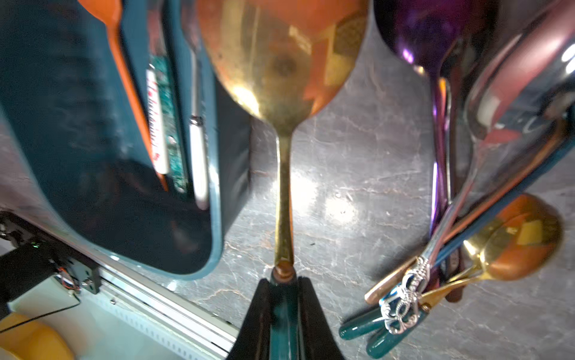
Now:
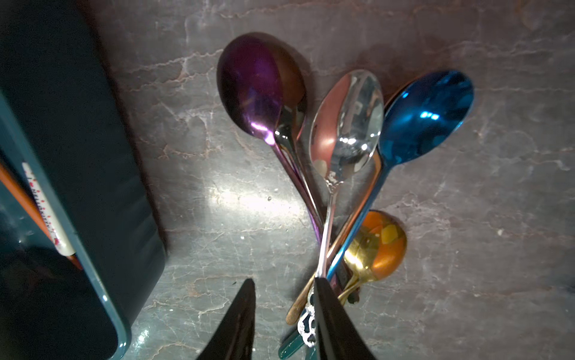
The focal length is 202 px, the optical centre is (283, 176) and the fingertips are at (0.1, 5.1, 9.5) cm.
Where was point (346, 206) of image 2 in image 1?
[484, 181]
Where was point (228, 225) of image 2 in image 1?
[326, 178]
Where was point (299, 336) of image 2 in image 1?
[380, 319]
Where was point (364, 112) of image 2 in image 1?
out of view
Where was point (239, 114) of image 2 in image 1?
[398, 35]
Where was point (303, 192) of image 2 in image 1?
[440, 150]
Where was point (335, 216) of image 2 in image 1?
[469, 191]
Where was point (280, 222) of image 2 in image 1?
[389, 185]
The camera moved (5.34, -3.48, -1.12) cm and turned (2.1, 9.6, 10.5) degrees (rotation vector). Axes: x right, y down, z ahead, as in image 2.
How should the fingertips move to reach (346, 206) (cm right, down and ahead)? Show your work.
Match in image 1: (484, 181)
Lens distortion: small
Corrected for the turn = (484, 181) rotated by (-2.1, -9.6, -10.5) degrees = (424, 158)
Shift in x = 424 - 346 = 78 px
Pixels from centre = 424 - 283 = 141 px
Depth = (focal length × move right - pixels from centre × move ahead) / shift = (202 × 5.34 - 141 × (-1.12)) / 78 = (1078.68 - (-157.92)) / 78 = 1236.6 / 78 = 15.9 cm
Right of the camera ≈ 4.9 cm
Down from the camera ≈ 2.2 cm
From the fingertips = (right, down, depth) - fingertips = (4.9, 2.2, 15.9) - (0.1, 5.1, 9.5) = (4.8, -2.9, 6.4) cm
Between the fingers? no
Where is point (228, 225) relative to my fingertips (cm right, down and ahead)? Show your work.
Match in image 1: (326, 178)
Lens distortion: small
Corrected for the turn = (326, 178) rotated by (-2.1, -9.6, -10.5) degrees = (292, 181)
Shift in x = 292 - 228 = 64 px
Pixels from centre = 292 - 283 = 9 px
Depth = (focal length × move right - pixels from centre × move ahead) / shift = (202 × 5.34 - 9 × (-1.12)) / 64 = (1078.68 - (-10.08)) / 64 = 1088.76 / 64 = 17.0 cm
Right of the camera ≈ -4.6 cm
Down from the camera ≈ 3.9 cm
From the fingertips = (right, down, depth) - fingertips = (-4.6, 3.9, 17.0) - (0.1, 5.1, 9.5) = (-4.7, -1.2, 7.5) cm
Between the fingers? no
